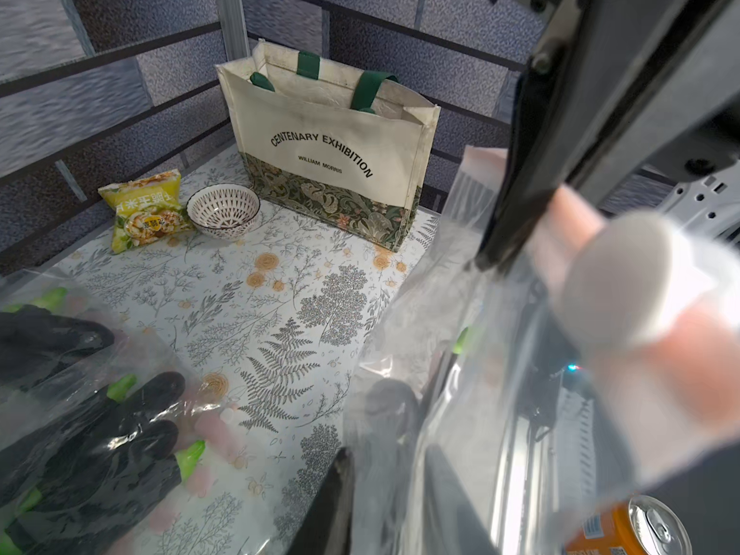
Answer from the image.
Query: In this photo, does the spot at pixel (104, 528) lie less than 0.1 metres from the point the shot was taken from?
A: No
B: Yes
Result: A
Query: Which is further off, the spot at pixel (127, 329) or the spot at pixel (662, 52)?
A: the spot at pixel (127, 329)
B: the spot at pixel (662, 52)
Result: A
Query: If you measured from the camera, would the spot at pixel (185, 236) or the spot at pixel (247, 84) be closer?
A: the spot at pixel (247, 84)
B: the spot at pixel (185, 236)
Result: A
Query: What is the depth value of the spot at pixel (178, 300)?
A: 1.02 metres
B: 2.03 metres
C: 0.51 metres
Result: C
